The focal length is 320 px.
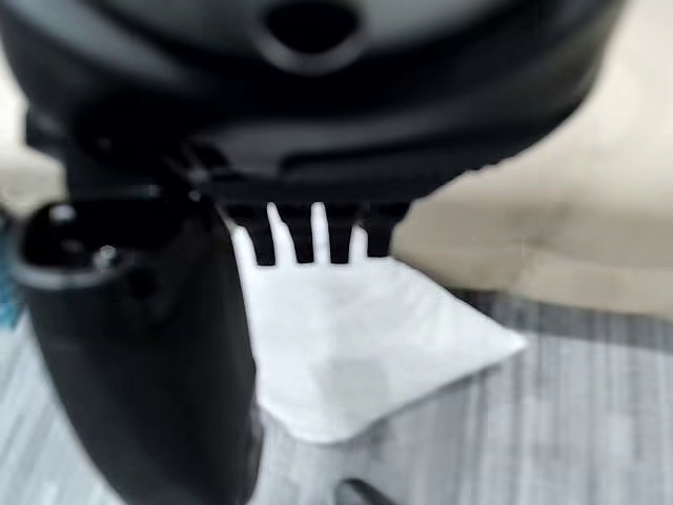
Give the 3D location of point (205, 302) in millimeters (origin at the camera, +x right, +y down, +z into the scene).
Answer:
(-30, 9, 74)

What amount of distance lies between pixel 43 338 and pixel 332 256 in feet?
0.297

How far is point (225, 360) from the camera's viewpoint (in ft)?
0.273

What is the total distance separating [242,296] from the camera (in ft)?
0.307

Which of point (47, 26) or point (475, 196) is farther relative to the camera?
point (475, 196)

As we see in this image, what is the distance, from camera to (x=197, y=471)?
0.089 m

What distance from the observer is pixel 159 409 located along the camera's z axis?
0.076m

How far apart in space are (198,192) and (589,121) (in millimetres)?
265

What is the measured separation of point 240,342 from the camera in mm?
89

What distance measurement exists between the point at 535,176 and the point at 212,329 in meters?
0.266

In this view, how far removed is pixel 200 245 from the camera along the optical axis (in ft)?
0.232

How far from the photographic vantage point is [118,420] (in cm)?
7.6

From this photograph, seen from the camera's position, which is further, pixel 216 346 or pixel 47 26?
pixel 216 346

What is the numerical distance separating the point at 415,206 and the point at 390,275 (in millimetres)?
102

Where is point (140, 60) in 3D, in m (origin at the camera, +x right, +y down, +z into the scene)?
(-0.028, -0.029, 0.045)

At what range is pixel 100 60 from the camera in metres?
0.045

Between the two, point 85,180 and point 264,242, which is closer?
point 85,180
